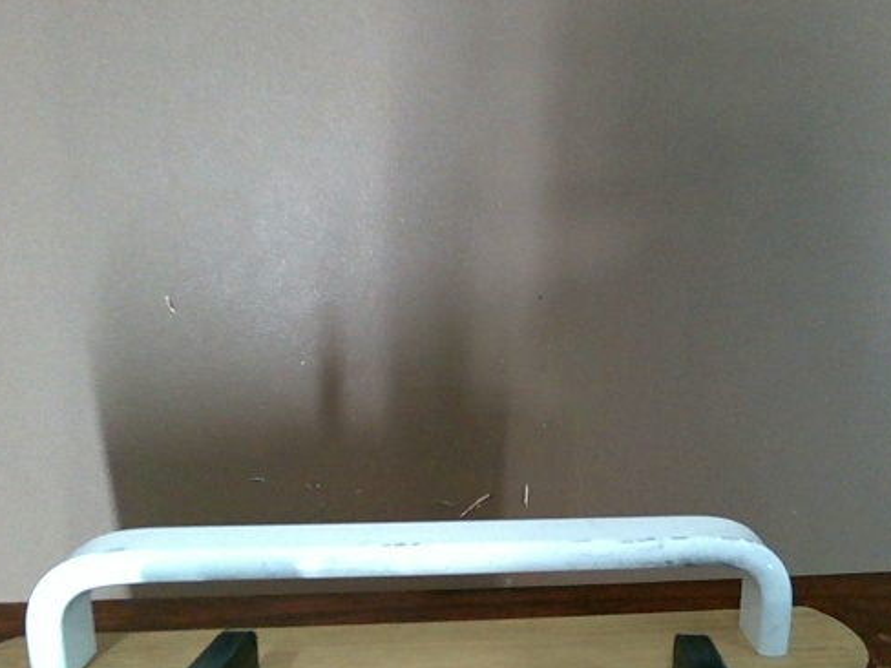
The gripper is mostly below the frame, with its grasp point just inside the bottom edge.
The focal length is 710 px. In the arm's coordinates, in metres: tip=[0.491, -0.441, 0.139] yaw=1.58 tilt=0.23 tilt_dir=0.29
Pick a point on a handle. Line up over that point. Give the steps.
Handle: at (413, 553)
Where the gripper would land: (463, 561)
Error right in the picture: about -0.011 m
Error up in the picture: about 0.026 m
Picture right, in the arm's axes = (cos(yaw), sin(yaw)) = (cos(1.58), sin(1.58)) = (-0.009, 1.000)
Picture up, in the arm's axes = (-sin(yaw), cos(yaw)) = (-1.000, -0.009)
Move = error right * picture right + error up * picture up = -0.011 * (-0.009, 1.000) + 0.026 * (-1.000, -0.009) = (-0.026, -0.011) m
Target = tip + move = (0.491, -0.441) + (-0.026, -0.011) = (0.465, -0.452) m
Length of the move = sqrt((-0.026)^2 + (-0.011)^2) = 0.028 m
Lined up already (within 0.02 m)? 0.028 >= 0.02, so no
